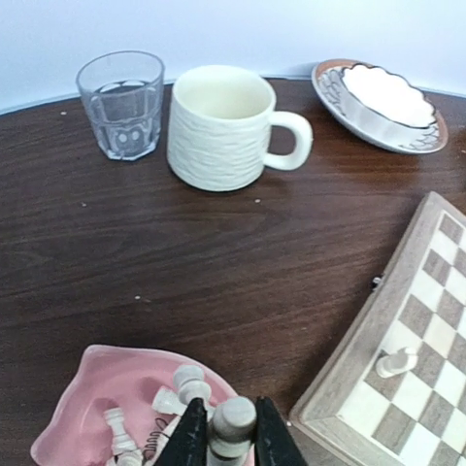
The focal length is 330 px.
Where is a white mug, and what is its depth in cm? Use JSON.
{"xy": [240, 120], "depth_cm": 24.5}
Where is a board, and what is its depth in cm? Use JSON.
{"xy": [450, 301], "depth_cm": 25.0}
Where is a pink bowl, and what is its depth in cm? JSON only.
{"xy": [123, 378], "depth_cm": 19.4}
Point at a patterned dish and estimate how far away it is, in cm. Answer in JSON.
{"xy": [328, 84], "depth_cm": 37.9}
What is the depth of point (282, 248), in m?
0.289
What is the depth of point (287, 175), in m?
0.335
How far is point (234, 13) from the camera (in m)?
0.356
